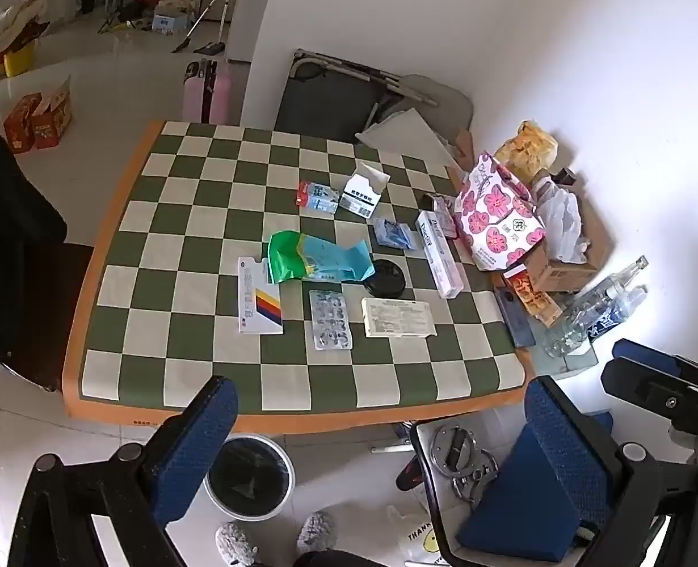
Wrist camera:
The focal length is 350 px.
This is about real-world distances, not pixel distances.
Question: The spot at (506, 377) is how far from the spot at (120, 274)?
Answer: 777 mm.

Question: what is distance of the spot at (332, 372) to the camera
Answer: 558 mm.

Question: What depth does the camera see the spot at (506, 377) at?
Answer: 660 mm.

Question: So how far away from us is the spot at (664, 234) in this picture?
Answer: 588 mm.

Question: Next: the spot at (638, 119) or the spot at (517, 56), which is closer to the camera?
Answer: The spot at (638, 119).

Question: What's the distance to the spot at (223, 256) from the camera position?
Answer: 608 mm.

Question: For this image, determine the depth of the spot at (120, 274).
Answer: 516 mm.

